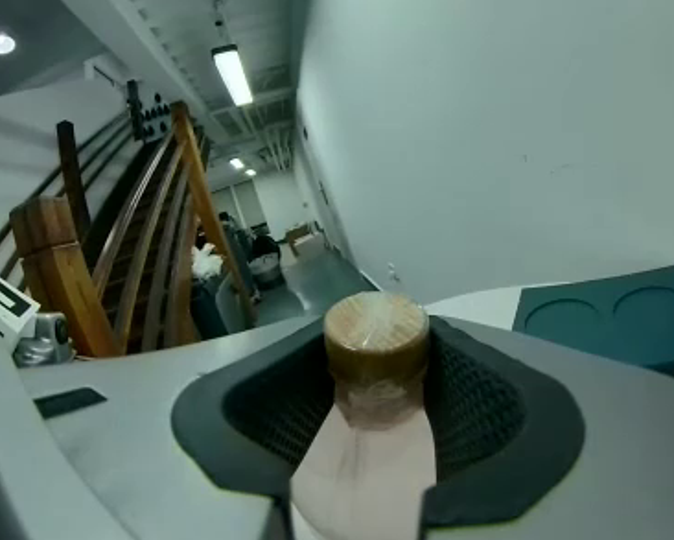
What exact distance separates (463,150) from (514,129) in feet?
0.632

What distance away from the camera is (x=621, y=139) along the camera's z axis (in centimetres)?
24.3

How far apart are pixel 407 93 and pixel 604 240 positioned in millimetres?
682

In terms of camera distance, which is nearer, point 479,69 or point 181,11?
point 479,69

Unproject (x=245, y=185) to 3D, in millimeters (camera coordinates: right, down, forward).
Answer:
(-1652, -1431, 4776)

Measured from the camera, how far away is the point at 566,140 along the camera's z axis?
0.333 m

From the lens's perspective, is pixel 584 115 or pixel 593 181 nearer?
pixel 584 115

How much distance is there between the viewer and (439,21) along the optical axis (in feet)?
1.452

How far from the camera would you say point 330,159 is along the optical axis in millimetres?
2296

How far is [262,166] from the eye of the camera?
456.8 cm

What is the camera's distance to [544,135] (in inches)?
14.56

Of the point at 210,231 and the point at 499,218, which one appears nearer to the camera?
the point at 499,218

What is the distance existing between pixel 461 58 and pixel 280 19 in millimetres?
2227

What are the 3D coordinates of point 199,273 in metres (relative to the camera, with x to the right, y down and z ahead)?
(-1.081, 0.065, 2.202)

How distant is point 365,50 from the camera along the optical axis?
2.784 feet

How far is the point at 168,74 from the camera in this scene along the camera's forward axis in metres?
1.827

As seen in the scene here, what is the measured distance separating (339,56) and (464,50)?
94.7cm
